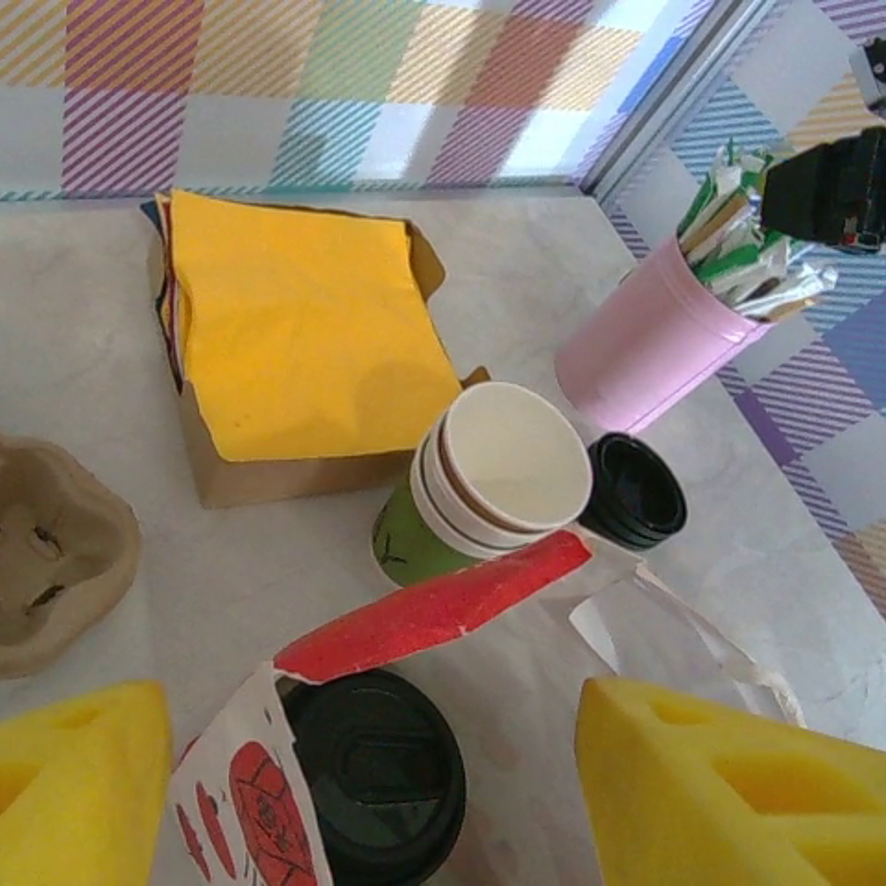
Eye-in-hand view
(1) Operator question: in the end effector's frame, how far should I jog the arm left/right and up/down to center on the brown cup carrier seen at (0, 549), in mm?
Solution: Left 193 mm and down 144 mm.
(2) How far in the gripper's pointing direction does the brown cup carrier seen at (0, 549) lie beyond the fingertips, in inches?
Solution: About 9.9 in.
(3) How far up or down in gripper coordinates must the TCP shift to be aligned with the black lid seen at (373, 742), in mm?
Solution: Down 162 mm.
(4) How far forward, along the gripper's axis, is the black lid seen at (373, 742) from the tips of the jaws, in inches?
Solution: About 5.5 in.
